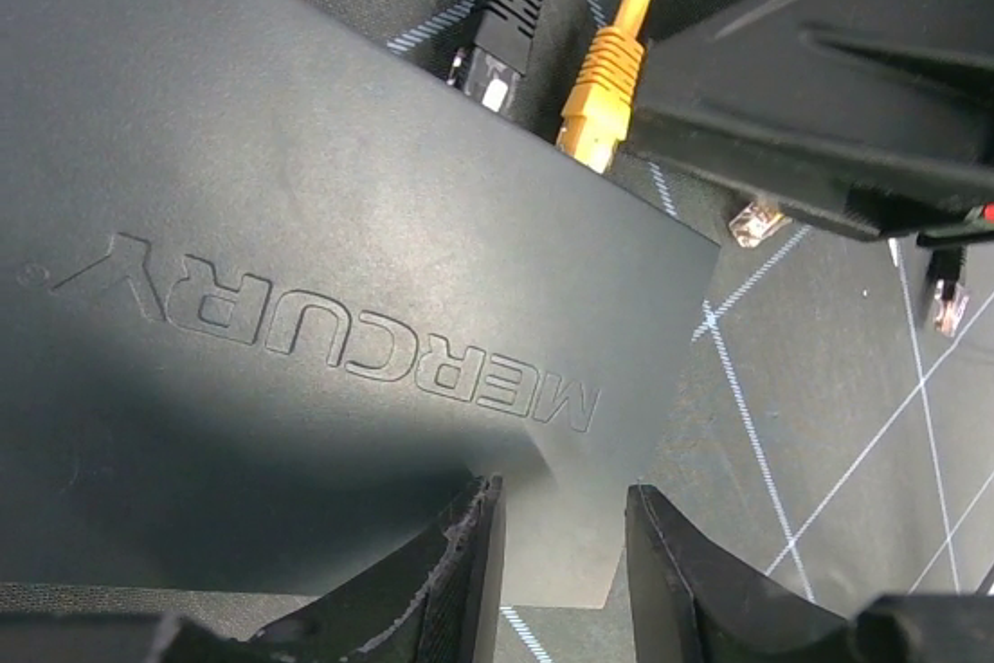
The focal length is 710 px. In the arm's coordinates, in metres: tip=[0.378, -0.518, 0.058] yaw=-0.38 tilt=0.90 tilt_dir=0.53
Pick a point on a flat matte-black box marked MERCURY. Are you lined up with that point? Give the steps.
Flat matte-black box marked MERCURY: at (271, 242)
Spot straight below the gripper: (525, 478)
Offset right in the image ≈ -0.052 m
Offset up in the image ≈ 0.051 m
Image right, in the arm's axes = (cos(yaw), sin(yaw)) = (cos(-0.38), sin(-0.38)) = (0.929, -0.371)
Image up, in the arm's axes = (-sin(yaw), cos(yaw)) = (0.371, 0.929)
Move = offset right × image right + offset up × image up = -0.052 × (0.929, -0.371) + 0.051 × (0.371, 0.929) = (-0.029, 0.067) m
Goal = tip + move = (0.378, -0.518) + (-0.029, 0.067) = (0.349, -0.451) m
Length of the move = √((-0.029)² + 0.067²) = 0.073 m
Lined up (within 0.02 m)? 0.073 ≥ 0.02, so no
